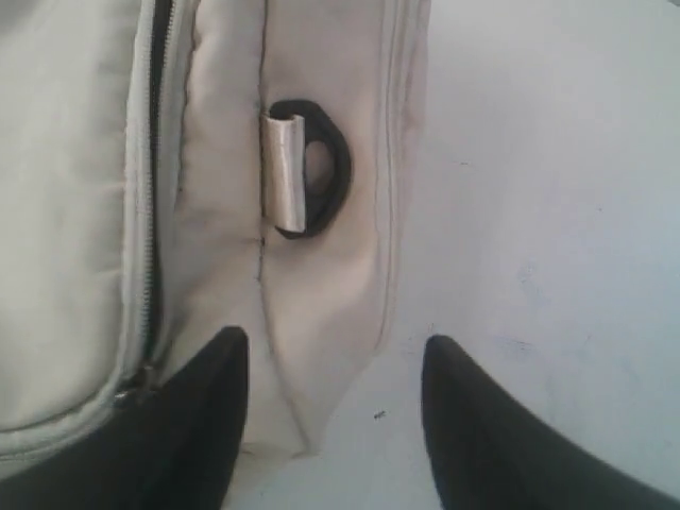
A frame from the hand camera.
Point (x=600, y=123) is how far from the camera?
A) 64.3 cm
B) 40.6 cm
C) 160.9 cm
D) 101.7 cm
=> B
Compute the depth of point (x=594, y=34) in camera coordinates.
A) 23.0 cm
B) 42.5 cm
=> B
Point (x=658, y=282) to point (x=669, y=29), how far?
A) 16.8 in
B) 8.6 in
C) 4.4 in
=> B
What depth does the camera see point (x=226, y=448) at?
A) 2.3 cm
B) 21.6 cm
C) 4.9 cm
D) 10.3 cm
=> D
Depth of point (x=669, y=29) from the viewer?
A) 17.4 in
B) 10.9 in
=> A
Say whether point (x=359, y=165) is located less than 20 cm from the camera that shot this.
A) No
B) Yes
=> B
